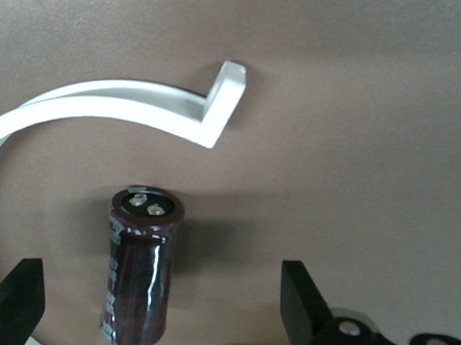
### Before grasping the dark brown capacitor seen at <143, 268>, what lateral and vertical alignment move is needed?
7 millimetres left, then 11 millimetres up

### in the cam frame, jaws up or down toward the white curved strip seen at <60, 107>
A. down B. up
B

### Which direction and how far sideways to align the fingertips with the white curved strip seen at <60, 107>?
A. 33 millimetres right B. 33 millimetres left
B

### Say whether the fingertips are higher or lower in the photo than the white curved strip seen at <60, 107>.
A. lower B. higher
A

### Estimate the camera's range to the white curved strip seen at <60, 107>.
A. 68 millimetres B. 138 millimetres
B

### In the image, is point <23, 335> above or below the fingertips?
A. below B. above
A

